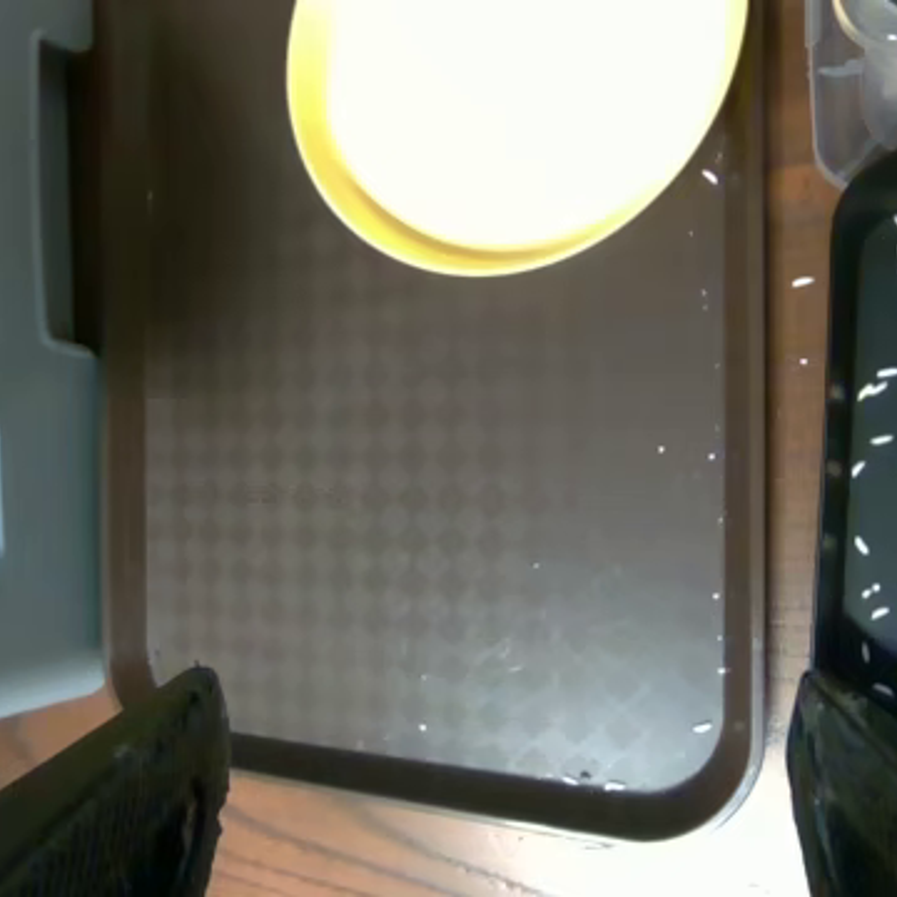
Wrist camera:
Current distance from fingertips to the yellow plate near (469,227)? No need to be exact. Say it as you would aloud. twenty-six centimetres
